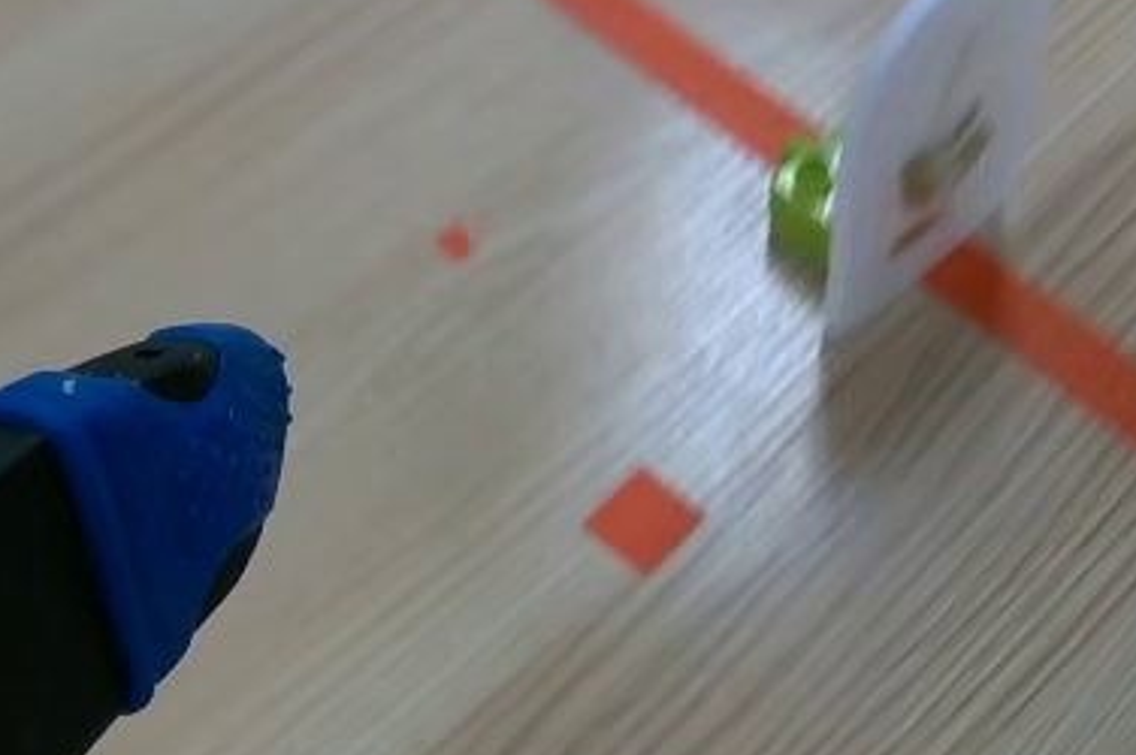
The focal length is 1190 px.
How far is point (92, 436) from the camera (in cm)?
8.5
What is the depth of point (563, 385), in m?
0.282
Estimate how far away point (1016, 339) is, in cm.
28.4
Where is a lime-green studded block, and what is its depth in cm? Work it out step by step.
Location: (805, 176)
Edges: (795, 259), (807, 139)
Span in the image = √((807 − 795)² + (259 − 139)²) = 121 px
Real span ≈ 3.0 cm
Depth = focal length × real span ÷ span in the image = 1190 × 3.0 ÷ 121 = 29.5 cm
